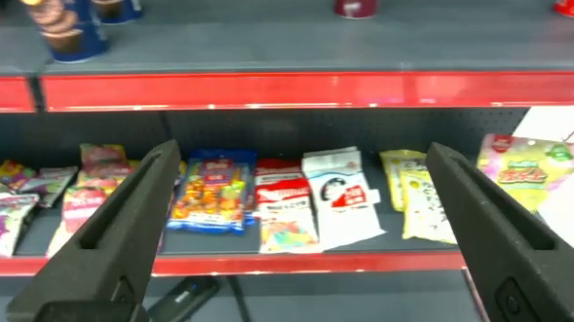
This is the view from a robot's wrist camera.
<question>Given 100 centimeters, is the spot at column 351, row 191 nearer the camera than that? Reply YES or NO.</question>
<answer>YES.</answer>
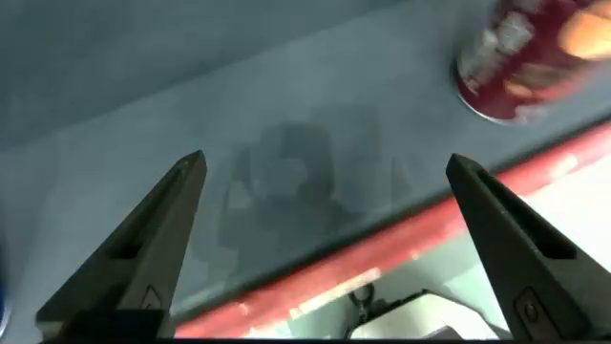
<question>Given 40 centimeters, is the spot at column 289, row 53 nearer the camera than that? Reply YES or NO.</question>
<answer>YES.</answer>
